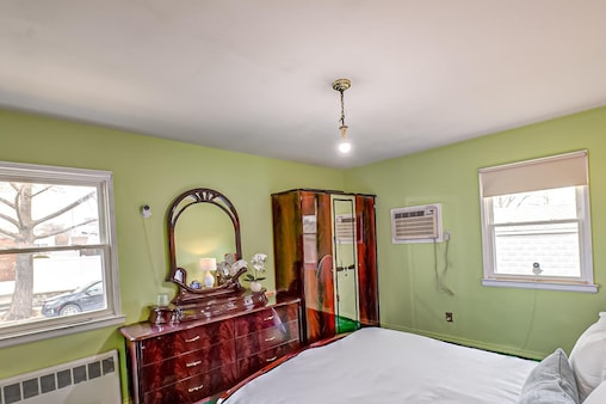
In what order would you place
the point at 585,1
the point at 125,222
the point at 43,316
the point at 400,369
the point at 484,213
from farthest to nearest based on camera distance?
the point at 484,213, the point at 125,222, the point at 43,316, the point at 400,369, the point at 585,1

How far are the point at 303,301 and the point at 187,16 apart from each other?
3.10m

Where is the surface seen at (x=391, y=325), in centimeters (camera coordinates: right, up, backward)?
(121, -171, -450)

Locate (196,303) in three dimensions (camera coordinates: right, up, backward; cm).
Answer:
(-106, -100, -313)

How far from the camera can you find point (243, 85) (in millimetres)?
2194

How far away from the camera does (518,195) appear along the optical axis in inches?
141

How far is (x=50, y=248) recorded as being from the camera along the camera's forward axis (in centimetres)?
248

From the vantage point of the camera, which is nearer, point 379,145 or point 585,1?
point 585,1

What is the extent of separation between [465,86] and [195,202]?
2.59 meters

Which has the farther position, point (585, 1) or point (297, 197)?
point (297, 197)

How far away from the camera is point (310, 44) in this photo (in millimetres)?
1780

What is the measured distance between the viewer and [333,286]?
162 inches

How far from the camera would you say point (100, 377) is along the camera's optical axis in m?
2.51

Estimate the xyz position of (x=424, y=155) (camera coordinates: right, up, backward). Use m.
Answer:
(1.50, 0.56, -4.24)

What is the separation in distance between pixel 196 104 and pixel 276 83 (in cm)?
67

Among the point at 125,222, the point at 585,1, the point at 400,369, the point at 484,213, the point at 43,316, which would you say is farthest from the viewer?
the point at 484,213

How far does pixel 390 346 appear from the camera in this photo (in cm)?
242

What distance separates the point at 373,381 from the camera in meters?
1.84

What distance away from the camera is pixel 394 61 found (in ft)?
6.61

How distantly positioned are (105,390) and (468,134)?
13.7 ft

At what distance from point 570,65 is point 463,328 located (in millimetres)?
2844

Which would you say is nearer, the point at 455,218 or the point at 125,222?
the point at 125,222

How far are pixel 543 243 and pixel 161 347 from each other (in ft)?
12.3
